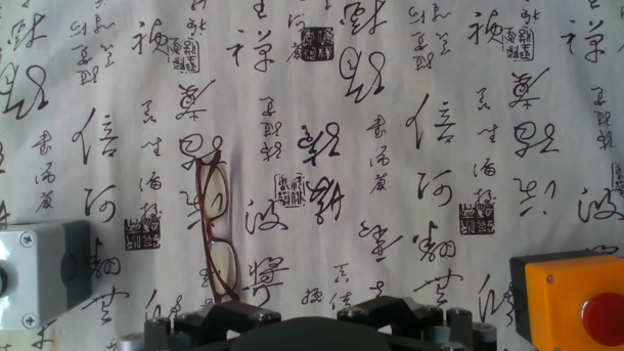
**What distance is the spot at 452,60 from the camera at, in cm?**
42.2

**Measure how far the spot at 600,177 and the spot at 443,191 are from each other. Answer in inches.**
5.7

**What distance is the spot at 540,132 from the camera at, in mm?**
423

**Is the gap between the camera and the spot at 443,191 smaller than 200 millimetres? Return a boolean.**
false

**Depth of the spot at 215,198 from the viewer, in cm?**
42.1

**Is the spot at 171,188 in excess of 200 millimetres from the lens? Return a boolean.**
true

